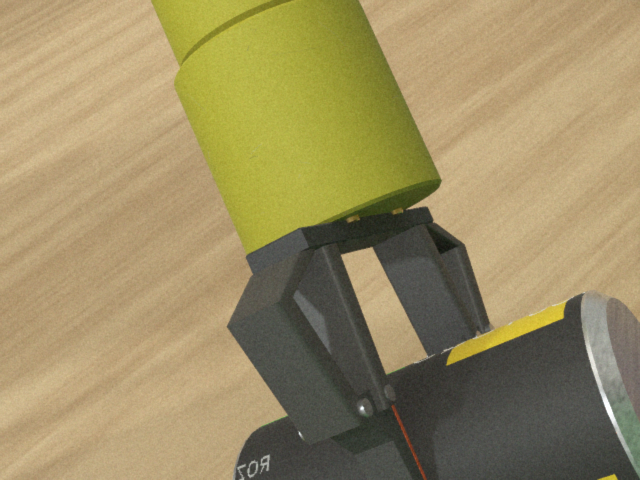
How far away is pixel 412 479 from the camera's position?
0.245m

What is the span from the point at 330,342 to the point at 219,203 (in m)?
0.224

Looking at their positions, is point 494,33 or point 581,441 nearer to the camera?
point 581,441

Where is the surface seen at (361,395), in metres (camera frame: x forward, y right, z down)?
(0.241, 0.010, 0.038)

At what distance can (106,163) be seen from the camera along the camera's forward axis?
478mm

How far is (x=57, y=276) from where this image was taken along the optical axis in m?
0.439

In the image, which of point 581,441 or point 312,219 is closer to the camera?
point 581,441

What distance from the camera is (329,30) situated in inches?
10.64

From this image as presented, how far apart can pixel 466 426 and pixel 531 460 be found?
0.061 ft

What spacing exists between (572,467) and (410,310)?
0.318 ft

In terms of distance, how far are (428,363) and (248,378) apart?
0.492ft

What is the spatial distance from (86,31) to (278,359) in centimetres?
35.7

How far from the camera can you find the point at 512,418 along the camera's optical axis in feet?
0.796

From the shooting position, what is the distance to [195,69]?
27.5cm

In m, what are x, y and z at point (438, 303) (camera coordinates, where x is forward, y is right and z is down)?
(0.317, 0.038, 0.021)

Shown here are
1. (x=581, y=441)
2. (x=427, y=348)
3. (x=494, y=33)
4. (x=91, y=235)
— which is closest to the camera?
(x=581, y=441)

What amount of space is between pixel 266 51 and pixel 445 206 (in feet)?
0.706

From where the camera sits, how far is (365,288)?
437mm

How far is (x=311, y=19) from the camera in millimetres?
269

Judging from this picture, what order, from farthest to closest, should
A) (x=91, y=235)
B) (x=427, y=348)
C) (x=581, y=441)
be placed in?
(x=91, y=235)
(x=427, y=348)
(x=581, y=441)

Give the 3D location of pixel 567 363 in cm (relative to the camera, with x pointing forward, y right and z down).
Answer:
(24.0, 6.1, 3.0)

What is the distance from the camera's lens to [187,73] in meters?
0.278

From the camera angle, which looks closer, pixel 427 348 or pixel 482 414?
pixel 482 414
